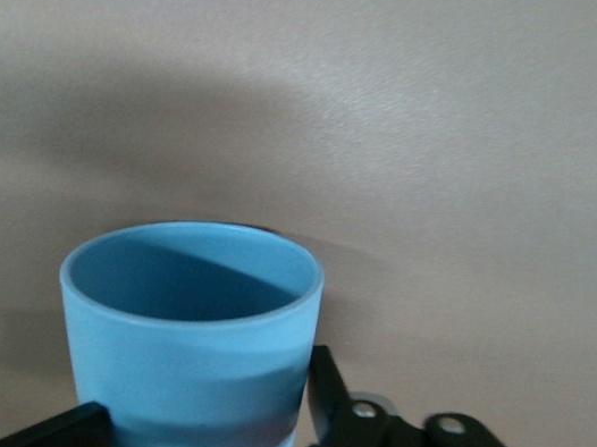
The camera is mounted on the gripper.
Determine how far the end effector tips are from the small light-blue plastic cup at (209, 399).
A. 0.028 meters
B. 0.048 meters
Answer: B
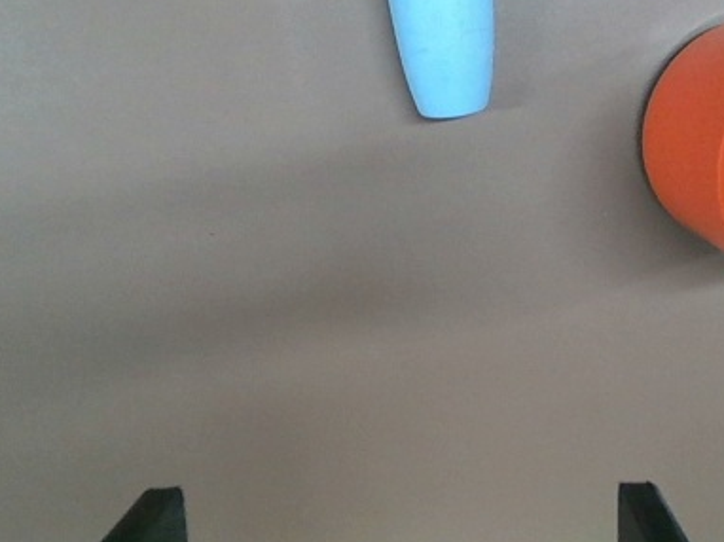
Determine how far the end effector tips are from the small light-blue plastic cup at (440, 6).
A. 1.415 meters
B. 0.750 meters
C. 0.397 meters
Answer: C
